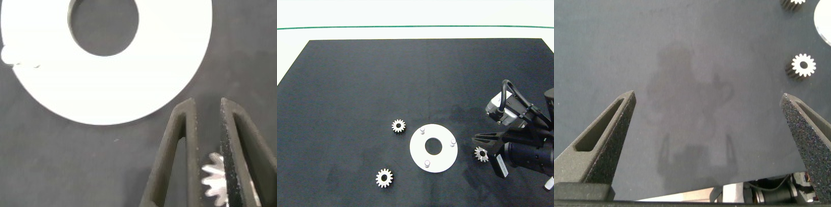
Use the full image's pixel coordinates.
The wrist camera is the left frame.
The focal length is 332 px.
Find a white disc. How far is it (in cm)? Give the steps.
Location: (171, 52)
Edges: (1, 33), (210, 33)
Apparent size = 210 - 1 = 209 px
Actual size: about 14.0 cm
Depth = focal length * actual size / apparent size = 332 * 14.0 / 209 = 22.2 cm
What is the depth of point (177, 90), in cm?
21.2
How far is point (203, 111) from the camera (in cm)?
21.9
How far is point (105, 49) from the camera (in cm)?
22.1
